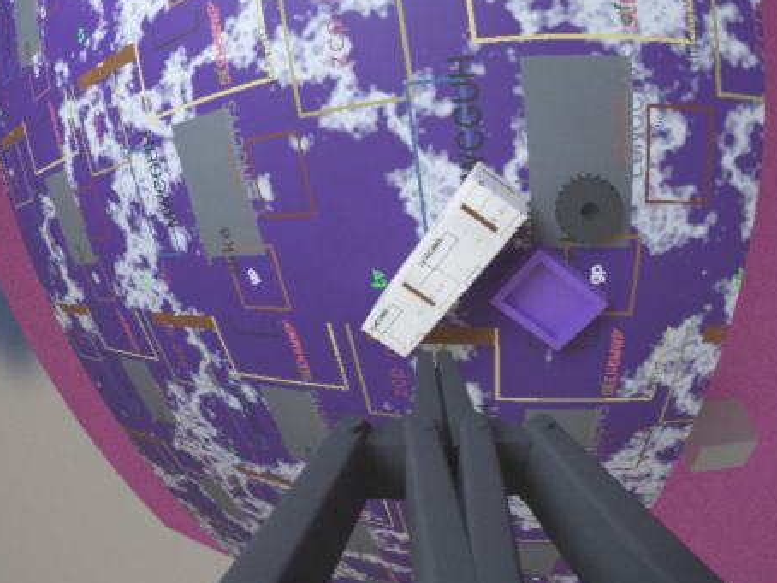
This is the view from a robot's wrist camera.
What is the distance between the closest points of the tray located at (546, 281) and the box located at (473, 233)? 3.0 cm
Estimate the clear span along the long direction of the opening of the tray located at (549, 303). 6.2 cm
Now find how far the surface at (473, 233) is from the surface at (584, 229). 9.2 cm
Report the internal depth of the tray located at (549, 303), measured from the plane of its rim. 1.1 cm
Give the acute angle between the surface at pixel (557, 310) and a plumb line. 90°
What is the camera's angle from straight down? 35°
